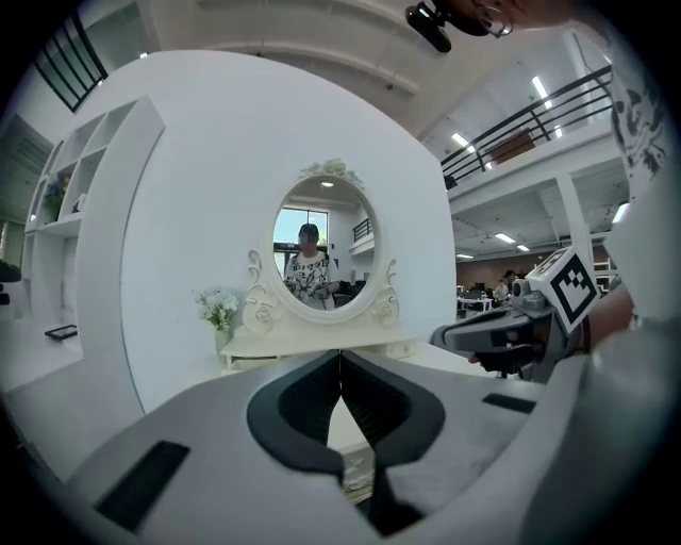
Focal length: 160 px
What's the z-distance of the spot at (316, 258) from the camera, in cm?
~66.0 centimetres.

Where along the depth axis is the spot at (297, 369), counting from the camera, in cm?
~7.8 centimetres.

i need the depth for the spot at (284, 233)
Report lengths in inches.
~24.1 inches.

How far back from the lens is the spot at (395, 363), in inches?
~3.3 inches.

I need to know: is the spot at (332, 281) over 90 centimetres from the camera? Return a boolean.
False

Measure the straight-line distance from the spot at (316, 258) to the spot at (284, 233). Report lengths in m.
~0.163 metres.

